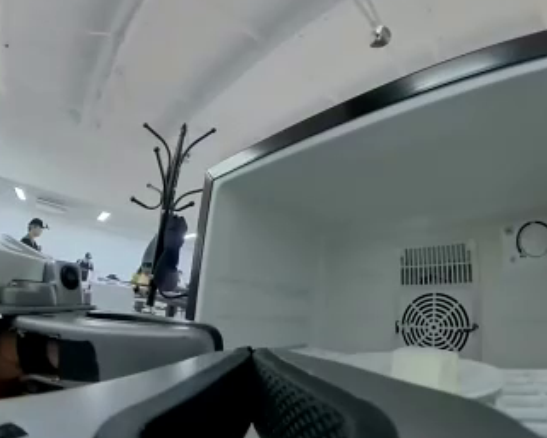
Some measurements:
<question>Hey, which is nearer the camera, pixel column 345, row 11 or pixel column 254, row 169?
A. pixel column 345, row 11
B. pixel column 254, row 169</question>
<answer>B. pixel column 254, row 169</answer>
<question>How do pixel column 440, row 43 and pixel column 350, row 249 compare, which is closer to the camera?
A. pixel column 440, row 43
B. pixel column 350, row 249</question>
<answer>B. pixel column 350, row 249</answer>
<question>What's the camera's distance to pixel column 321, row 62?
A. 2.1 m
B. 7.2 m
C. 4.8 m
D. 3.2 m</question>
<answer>D. 3.2 m</answer>
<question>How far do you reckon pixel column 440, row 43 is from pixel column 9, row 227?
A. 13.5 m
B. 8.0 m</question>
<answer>B. 8.0 m</answer>
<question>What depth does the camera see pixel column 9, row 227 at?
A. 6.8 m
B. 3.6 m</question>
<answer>B. 3.6 m</answer>
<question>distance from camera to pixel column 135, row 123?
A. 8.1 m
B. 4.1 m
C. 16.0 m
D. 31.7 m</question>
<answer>B. 4.1 m</answer>
